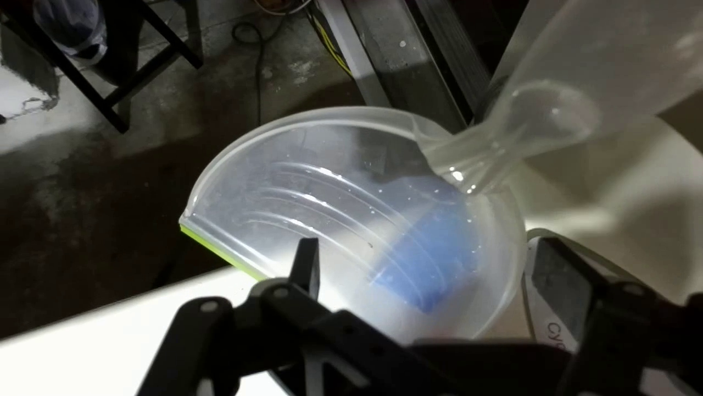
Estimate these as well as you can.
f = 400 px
Work out how far the spot at pixel <48, 100> is from the camera's viewpoint.
1: 6.31 m
2: 3.01 m
3: 1.43 m
3
What's nearer the camera in this picture, the spot at pixel <397, 347> or the spot at pixel <101, 251>?
1: the spot at pixel <101, 251>
2: the spot at pixel <397, 347>
2
distance from camera to the spot at pixel <194, 145>?
1: 1.39 m
2: 0.86 m
3: 2.25 m
1
how far away is the spot at pixel <101, 251> from the spot at pixel <397, 347>
1: 1.49 m
2: 4.88 m
3: 2.70 m
1
